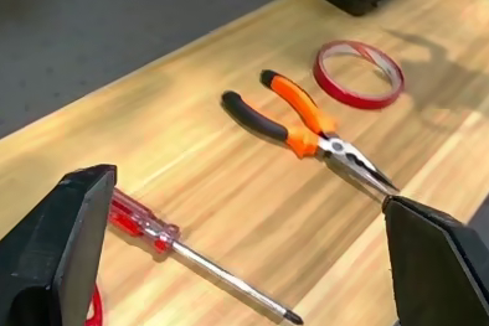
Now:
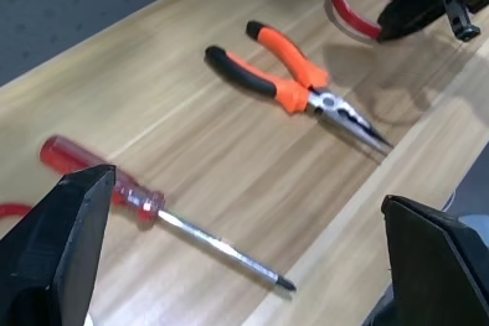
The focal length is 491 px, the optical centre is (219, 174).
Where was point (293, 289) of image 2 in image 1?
[300, 323]
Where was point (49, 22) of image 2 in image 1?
[79, 66]
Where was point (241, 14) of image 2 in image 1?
[255, 63]
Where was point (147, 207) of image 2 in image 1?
[162, 239]
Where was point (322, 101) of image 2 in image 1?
[330, 145]
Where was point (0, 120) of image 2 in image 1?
[28, 154]
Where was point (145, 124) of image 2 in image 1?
[163, 162]
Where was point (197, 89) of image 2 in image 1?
[213, 132]
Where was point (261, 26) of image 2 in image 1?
[274, 75]
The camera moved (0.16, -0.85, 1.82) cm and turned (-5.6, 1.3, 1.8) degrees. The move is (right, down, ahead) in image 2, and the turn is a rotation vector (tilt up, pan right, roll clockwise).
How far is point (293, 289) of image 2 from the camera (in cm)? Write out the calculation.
Match in image 1: (300, 323)
Lens distortion: small
With the camera's turn undone = (300, 323) rotated by (5.6, -1.3, -1.8) degrees = (291, 269)
Shift in y = 269 - 289 = -20 px
Pixels from centre = 269 - 174 = 95 px
Depth = (focal length * move down - pixels from centre * move ahead) / shift = (491 * (-0.85) - 95 * 1.82) / (-20) = (-417.35 - 172.9) / (-20) = -590.25 / (-20) = 29.5 cm
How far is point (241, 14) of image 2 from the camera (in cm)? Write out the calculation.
Match in image 1: (255, 63)
Lens distortion: small
With the camera's turn undone = (255, 63) rotated by (5.6, -1.3, -1.8) degrees = (240, 11)
Shift in y = 11 - 14 = -3 px, too small to triangulate
Depth ~ 43.7 cm
